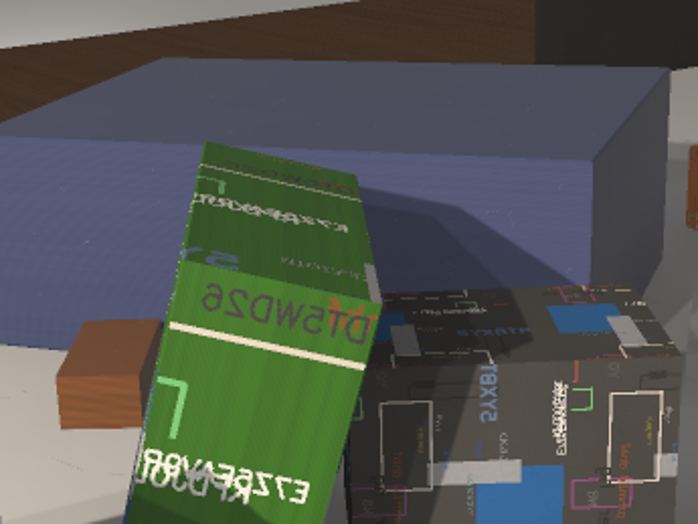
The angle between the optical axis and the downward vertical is 73°.
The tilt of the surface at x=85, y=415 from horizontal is 90°.
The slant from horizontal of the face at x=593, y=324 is 0°.
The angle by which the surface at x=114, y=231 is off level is 90°.
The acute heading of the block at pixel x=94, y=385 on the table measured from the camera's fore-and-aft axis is 1°.
